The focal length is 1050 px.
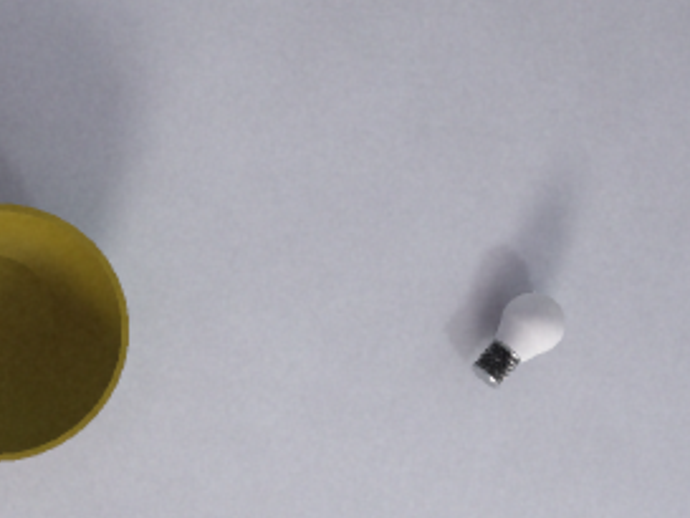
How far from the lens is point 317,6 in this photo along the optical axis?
47.0 cm

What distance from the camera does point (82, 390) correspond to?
0.42m

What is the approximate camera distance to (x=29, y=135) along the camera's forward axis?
0.42 metres

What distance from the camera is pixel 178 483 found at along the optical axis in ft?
1.53

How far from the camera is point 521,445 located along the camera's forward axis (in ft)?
1.80

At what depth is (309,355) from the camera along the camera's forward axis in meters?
0.49

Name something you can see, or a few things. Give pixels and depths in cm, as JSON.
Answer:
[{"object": "bulb", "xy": [521, 337], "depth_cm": 51.0}]

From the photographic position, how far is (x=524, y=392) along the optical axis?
545 mm
